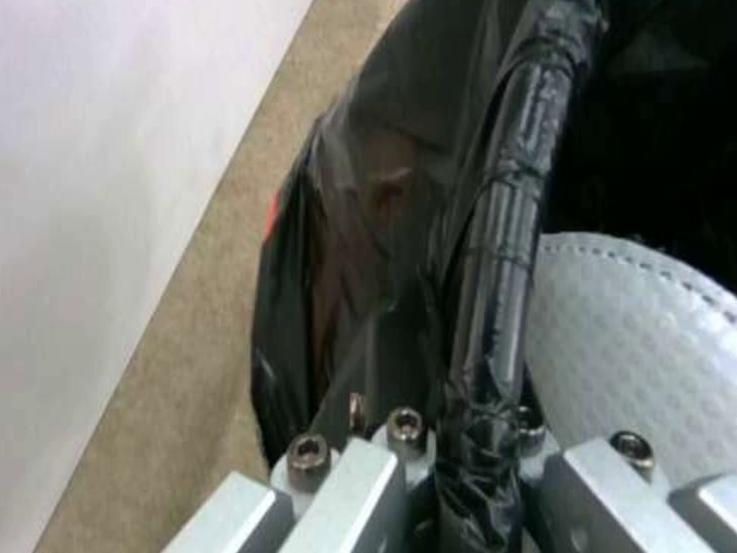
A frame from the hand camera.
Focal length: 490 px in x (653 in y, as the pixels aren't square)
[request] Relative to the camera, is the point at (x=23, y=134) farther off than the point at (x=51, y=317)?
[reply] Nope.
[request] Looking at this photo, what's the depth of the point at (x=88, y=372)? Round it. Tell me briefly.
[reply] It's roughly 44 centimetres from the lens.
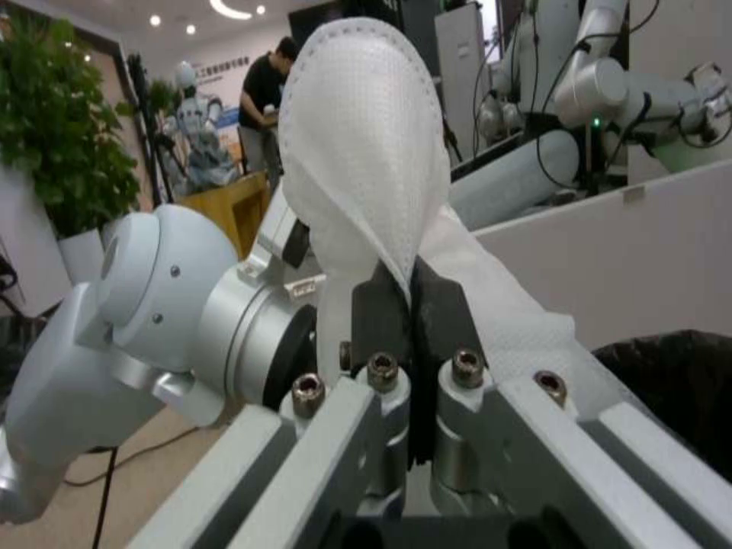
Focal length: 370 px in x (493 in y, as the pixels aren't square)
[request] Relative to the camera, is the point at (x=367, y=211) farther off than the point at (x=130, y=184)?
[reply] Nope.
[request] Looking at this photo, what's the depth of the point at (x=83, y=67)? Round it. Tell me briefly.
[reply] It's roughly 328 centimetres from the lens.
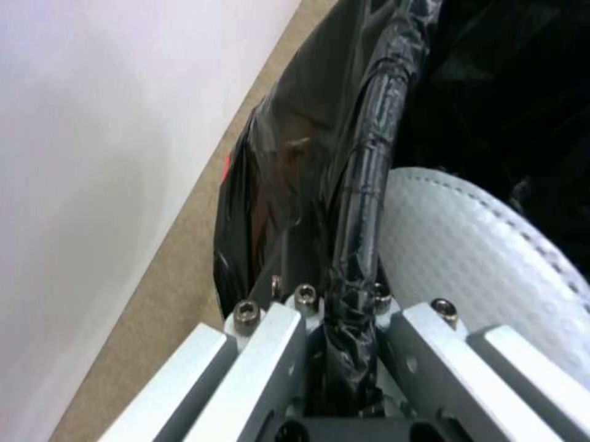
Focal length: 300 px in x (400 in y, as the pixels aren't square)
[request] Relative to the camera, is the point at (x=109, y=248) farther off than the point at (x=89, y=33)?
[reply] Yep.
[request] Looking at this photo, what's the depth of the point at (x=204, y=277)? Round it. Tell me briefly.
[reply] It's roughly 55 centimetres from the lens.
